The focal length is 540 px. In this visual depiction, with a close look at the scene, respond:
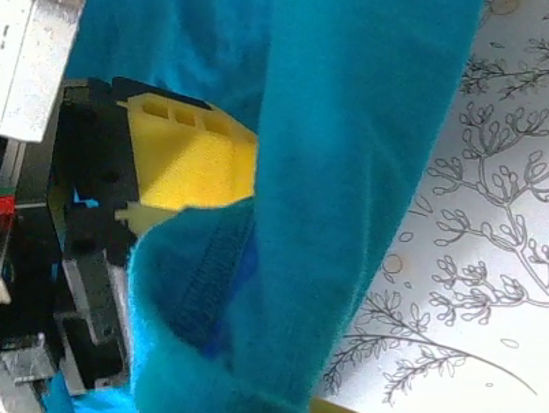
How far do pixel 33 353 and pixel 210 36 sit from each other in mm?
214

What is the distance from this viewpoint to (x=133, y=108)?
186 millimetres

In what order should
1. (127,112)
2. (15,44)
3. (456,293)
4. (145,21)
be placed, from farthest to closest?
(145,21) > (456,293) > (127,112) > (15,44)

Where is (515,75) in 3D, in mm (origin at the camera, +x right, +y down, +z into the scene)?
(102, -55, 228)

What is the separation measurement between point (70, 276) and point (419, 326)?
15.9cm

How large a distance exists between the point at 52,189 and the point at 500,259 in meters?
0.176

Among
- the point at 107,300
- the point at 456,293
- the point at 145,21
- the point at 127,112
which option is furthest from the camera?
the point at 145,21

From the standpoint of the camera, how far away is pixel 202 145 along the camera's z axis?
7.73 inches

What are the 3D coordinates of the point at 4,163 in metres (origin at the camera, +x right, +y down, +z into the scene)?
(-0.078, -0.012, 0.152)

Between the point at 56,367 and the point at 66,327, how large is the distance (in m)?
0.011

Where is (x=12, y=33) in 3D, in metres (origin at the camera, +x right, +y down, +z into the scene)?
(-0.055, -0.036, 0.112)

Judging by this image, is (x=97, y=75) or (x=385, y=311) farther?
(x=97, y=75)

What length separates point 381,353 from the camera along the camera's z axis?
24.4 centimetres

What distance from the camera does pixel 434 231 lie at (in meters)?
0.237

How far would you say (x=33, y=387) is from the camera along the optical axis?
149 mm

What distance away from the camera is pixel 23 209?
0.141m

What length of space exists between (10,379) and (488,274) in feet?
0.602

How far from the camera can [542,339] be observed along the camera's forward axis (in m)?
0.214

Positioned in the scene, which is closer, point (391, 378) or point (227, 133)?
point (227, 133)

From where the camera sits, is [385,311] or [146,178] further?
[385,311]

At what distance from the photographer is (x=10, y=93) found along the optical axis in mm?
120

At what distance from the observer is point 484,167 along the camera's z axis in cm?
23.0

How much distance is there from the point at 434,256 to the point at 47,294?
16.1cm
